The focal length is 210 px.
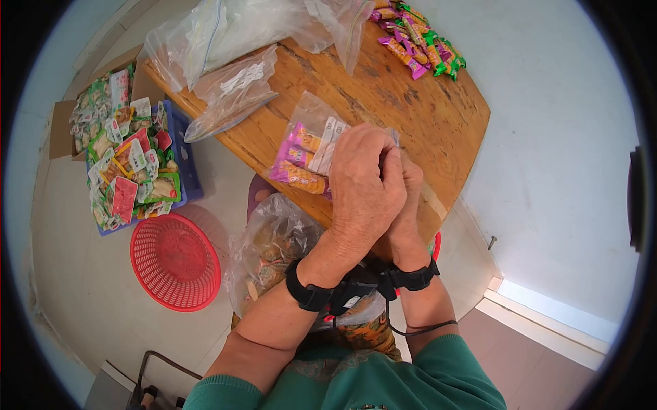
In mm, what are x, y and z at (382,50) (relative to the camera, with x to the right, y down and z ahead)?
(101, -258, 284)

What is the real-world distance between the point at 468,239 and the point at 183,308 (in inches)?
57.50

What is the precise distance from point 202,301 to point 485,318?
5.561 feet

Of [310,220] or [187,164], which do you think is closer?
[310,220]

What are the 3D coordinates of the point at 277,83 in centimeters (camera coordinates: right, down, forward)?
(-6.3, -15.7, 24.8)

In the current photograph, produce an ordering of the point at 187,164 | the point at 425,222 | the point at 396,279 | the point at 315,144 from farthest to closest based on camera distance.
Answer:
the point at 187,164 > the point at 425,222 > the point at 396,279 > the point at 315,144

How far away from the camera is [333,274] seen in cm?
20.5

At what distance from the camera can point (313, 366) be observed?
0.736 feet

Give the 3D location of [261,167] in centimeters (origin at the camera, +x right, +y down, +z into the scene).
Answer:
(-7.9, -4.1, 25.6)

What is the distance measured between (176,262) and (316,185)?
0.713 meters

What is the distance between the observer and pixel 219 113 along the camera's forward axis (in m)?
0.213

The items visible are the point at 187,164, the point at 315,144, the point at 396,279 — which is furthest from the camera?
the point at 187,164

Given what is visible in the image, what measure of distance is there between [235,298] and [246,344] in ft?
0.341

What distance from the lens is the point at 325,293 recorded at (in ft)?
0.706

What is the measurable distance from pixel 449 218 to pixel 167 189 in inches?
47.94

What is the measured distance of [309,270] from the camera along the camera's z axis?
21.2 cm

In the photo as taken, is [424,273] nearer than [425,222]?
Yes

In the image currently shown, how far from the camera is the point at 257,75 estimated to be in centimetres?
20.3

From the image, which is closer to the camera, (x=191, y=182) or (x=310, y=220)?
(x=310, y=220)

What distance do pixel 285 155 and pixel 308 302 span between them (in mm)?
171

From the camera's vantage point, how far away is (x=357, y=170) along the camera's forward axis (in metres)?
0.186

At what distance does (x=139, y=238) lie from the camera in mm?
520

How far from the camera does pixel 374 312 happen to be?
30.2 centimetres
